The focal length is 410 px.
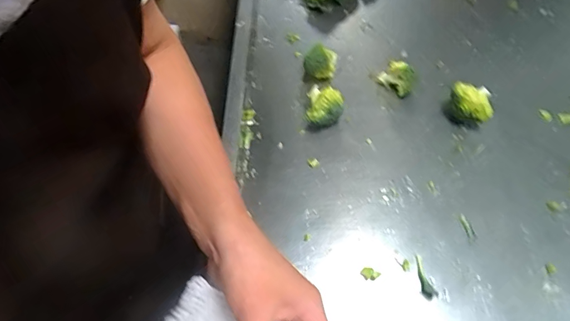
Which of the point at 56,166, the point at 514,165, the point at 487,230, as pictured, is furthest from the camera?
the point at 514,165

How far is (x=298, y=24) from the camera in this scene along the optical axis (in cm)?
71.2

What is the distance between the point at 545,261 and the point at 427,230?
0.471ft

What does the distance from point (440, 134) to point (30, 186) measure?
20.13 inches

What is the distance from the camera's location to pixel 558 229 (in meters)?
0.53

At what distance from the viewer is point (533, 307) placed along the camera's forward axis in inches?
18.84

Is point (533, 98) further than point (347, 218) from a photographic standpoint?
Yes

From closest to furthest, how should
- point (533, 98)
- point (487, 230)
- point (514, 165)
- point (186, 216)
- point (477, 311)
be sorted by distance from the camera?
1. point (186, 216)
2. point (477, 311)
3. point (487, 230)
4. point (514, 165)
5. point (533, 98)

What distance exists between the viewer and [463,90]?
1.905 ft

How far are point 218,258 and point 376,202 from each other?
11.41 inches

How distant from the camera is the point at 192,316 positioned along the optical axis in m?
0.33

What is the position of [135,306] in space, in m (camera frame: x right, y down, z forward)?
(-0.156, 0.152, 0.433)

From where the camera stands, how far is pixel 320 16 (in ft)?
2.37

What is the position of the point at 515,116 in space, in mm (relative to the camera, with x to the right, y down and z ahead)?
(347, -67, 624)

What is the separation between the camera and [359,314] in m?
0.47

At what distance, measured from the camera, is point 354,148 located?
58.4cm

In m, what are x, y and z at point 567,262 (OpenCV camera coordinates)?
(0.343, 0.124, 0.502)

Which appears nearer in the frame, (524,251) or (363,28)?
(524,251)

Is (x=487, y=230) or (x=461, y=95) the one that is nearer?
(x=487, y=230)

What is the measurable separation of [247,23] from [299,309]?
0.51 metres

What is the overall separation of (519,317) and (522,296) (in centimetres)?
2.6

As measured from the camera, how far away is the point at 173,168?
35.0 centimetres

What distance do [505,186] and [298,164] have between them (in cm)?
28.0
